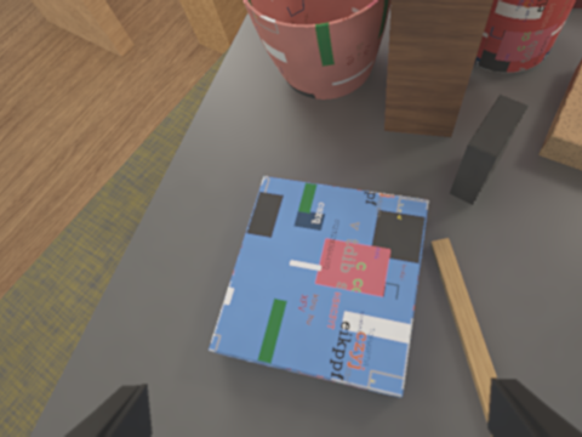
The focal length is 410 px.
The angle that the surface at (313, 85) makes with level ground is 76 deg.
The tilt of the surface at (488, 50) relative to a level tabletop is 90 deg.
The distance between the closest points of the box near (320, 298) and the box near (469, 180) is 0.8 inches.
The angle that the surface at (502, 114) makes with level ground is 0 deg.
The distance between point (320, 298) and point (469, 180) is 4.3 inches.
